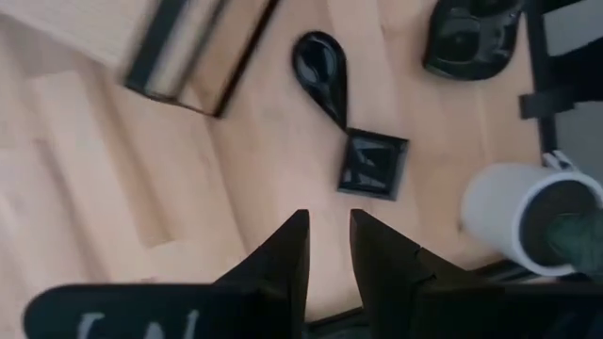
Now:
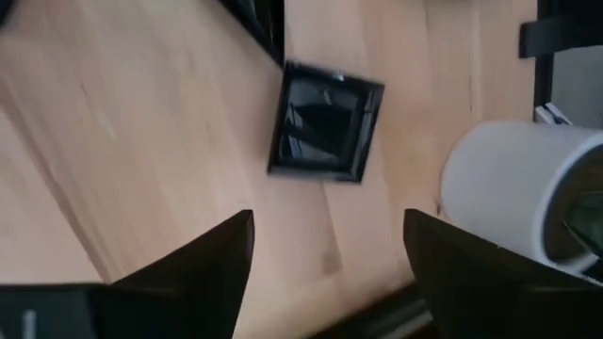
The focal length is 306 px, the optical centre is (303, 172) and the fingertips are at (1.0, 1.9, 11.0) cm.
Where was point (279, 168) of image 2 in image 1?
[344, 188]
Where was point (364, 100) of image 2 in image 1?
[397, 149]
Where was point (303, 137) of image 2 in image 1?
[359, 170]
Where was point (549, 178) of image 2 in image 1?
[518, 202]
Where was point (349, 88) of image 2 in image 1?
[388, 141]
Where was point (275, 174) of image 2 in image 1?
[342, 192]
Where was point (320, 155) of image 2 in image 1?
[370, 181]
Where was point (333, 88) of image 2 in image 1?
[377, 141]
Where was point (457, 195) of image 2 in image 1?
[473, 215]
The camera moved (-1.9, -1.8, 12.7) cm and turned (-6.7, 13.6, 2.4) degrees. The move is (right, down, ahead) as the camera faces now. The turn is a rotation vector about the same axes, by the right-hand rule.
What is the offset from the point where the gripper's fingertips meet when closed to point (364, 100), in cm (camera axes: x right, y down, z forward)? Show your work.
Same point in image 1: (397, 149)
Lens distortion: small
Corrected for the turn = (397, 149) rotated by (6.7, -13.6, -2.4) degrees = (321, 112)
Disparity in x = 321 - 364 = -43 px
Pixels from centre = 321 - 303 = 18 px
Depth = (focal length · move right - pixels from centre · move ahead) / disparity = (306 · (-1.9) - 18 · 12.7) / (-43) = (-581.4 - 228.6) / (-43) = -810 / (-43) = 18.8 cm
Right of the camera = (x - centre x) · depth / focal length = (364 - 303) · 18.8 / 306 = 3.7 cm
Down from the camera = (y - centre y) · depth / focal length = (100 - 172) · 18.8 / 306 = -4.4 cm
Offset = (right, down, depth) - fingertips = (3.7, -4.4, 18.8) - (1.0, 1.9, 11.0) = (2.7, -6.3, 7.8) cm
Between the fingers? no
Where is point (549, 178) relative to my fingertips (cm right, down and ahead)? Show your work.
Same point in image 1: (518, 202)
Lens distortion: small
Corrected for the turn = (518, 202) rotated by (6.7, -13.6, -2.4) degrees = (423, 158)
Disparity in x = 423 - 549 = -126 px
Pixels from centre = 423 - 303 = 120 px
Depth = (focal length · move right - pixels from centre · move ahead) / disparity = (306 · (-1.9) - 120 · 12.7) / (-126) = (-581.4 - 1524) / (-126) = -2105.4 / (-126) = 16.7 cm
Right of the camera ≈ 13.6 cm
Down from the camera ≈ 0.3 cm
Offset = (right, down, depth) - fingertips = (13.6, 0.3, 16.7) - (1.0, 1.9, 11.0) = (12.6, -1.6, 5.7) cm
Between the fingers? no
